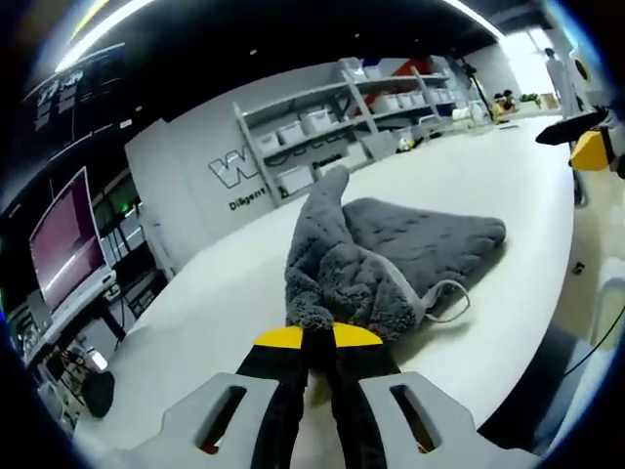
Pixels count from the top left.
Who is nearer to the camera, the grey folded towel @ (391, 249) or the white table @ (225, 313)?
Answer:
The grey folded towel.
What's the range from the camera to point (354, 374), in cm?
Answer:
It's roughly 6.3 centimeters from the lens.
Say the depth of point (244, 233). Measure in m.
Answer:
I'd say 0.882 meters.
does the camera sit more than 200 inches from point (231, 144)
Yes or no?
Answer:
no
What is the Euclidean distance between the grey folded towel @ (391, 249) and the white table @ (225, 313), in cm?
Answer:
About 21.4 centimeters.
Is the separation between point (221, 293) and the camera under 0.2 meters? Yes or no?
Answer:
no
